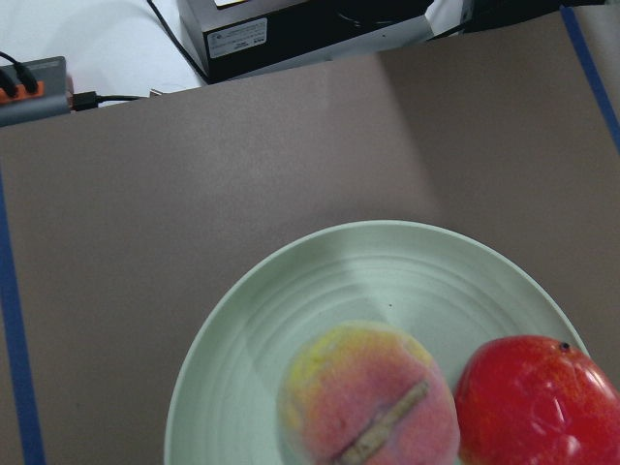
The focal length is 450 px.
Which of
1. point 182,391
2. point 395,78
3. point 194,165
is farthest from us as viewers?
point 395,78

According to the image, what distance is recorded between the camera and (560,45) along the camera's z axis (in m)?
0.332

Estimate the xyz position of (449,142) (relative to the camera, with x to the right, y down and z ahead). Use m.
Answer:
(0.096, -0.061, 0.308)

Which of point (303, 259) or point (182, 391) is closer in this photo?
point (182, 391)

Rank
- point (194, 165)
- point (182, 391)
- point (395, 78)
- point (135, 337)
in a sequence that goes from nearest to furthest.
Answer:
point (182, 391) < point (135, 337) < point (194, 165) < point (395, 78)

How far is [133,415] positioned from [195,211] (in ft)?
0.412

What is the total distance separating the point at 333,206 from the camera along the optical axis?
290 mm

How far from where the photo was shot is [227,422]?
9.84 inches

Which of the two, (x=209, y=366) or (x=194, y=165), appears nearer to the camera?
(x=209, y=366)

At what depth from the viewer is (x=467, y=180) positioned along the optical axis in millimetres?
301

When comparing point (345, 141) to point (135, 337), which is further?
point (345, 141)

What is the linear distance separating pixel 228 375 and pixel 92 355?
3.26 inches

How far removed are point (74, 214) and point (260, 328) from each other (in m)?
0.139

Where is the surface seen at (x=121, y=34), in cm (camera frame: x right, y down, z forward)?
(-16.3, -17.0, 38.5)

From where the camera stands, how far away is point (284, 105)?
1.015ft

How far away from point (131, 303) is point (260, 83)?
17.0cm

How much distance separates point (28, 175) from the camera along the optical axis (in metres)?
0.287

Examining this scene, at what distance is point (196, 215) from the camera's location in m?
0.287

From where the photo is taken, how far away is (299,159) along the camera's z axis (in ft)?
0.983

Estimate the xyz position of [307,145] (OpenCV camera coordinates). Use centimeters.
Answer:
(-0.2, -5.8, 30.2)

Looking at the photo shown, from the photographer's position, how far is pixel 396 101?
1.030 ft

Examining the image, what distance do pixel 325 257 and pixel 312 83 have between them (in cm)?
12.6

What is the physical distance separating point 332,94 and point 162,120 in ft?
0.388
